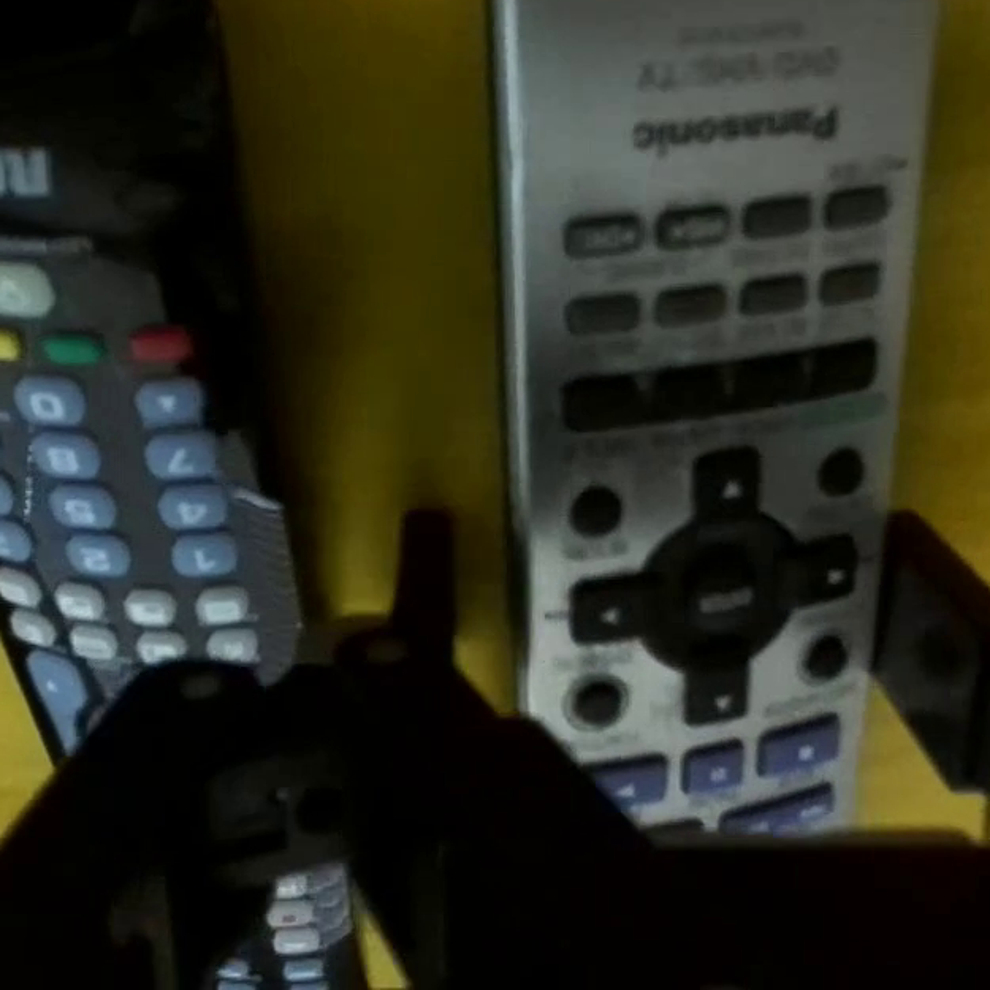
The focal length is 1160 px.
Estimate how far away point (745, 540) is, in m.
0.15
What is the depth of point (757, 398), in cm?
14.1
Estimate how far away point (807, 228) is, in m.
0.14
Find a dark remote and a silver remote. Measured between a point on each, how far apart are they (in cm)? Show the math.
Dark remote: at (24, 113), depth ≈ 12.4 cm
Silver remote: at (707, 57), depth ≈ 12.5 cm
Offset across the image ≈ 7.3 cm
Depth offset = 12.5 - 12.4 = 0.1 cm
Straight-line distance = √(offset across the image² + depth offset²) = √(7.3² + 0.1²) = 7.3 cm
